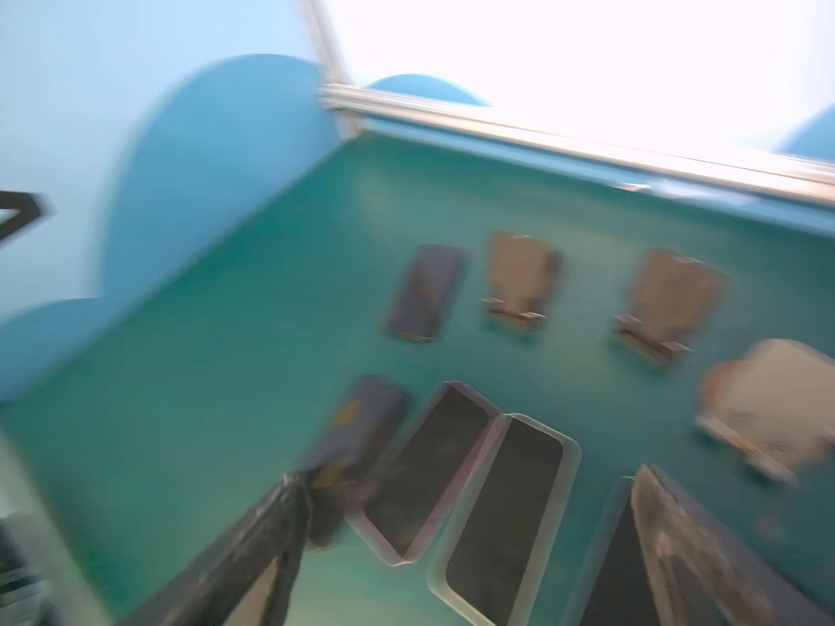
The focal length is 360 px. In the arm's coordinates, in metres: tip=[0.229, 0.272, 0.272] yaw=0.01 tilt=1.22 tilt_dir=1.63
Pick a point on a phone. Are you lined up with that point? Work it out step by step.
Phone: pixel (403, 506)
Spot straight below the gripper: (501, 603)
Gap right in the picture ≈ -0.087 m
Gap up in the picture ≈ 0.068 m
Picture right, in the arm's axes = (cos(yaw), sin(yaw)) = (cos(0.01), sin(0.01)) = (1.000, 0.010)
Picture up, in the arm's axes = (-sin(yaw), cos(yaw)) = (-0.010, 1.000)
Move = gap right × picture right + gap up × picture up = -0.087 × (1.000, 0.010) + 0.068 × (-0.010, 1.000) = (-0.088, 0.067) m
Target = tip + move = (0.229, 0.272) + (-0.088, 0.067) = (0.141, 0.339) m
Length of the move = √((-0.088)² + 0.067²) = 0.111 m
Lined up (within 0.02 m)? 0.111 ≥ 0.02, so no
